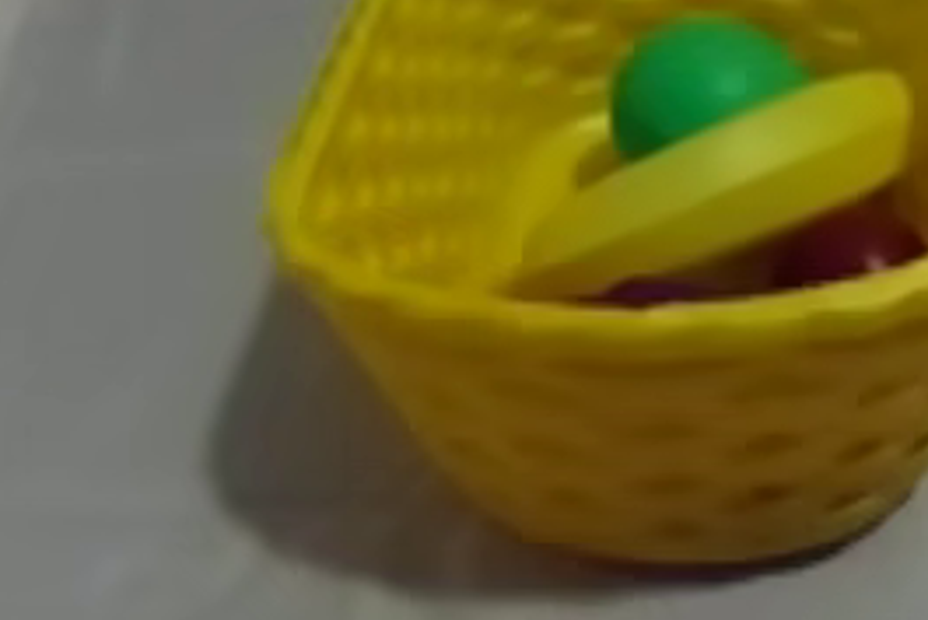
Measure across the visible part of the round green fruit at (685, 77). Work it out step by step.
Physical size ≈ 5.8 cm
Edges: (611, 111), (777, 37)
Size in the image = √((777 − 611)² + (111 − 37)²) = 182 px
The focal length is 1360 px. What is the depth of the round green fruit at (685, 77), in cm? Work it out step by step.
Distance = focal length × physical size ÷ size in the image = 1360 × 5.8 ÷ 182 = 43.3 cm
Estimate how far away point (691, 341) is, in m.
0.261
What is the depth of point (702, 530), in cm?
32.0
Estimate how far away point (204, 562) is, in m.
0.369
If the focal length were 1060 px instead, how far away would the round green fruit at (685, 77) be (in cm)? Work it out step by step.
Distance = focal length × physical size ÷ size in the image = 1060 × 5.8 ÷ 182 = 33.8 cm
